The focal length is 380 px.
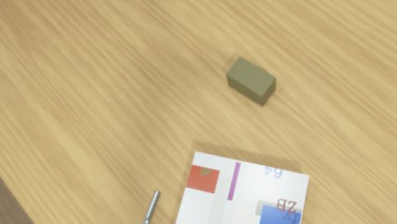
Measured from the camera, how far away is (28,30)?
1.925ft

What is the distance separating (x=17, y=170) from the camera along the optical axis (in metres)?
0.502

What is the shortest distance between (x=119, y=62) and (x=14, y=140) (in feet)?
0.571

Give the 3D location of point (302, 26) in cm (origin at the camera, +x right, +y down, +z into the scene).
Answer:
(14.1, -11.7, 50.6)

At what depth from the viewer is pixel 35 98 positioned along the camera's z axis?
0.539 metres

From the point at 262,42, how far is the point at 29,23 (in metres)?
0.354

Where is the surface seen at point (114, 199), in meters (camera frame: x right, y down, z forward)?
(-0.101, 0.107, 0.463)

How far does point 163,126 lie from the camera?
1.600 ft

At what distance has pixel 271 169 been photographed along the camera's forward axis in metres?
0.409

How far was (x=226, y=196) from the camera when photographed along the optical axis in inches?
16.05

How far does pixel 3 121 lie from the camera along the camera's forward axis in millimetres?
534

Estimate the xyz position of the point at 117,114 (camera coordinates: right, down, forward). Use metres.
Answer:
(-0.107, 0.003, 0.506)

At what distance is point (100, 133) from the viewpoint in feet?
1.642

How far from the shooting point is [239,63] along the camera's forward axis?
1.525 ft
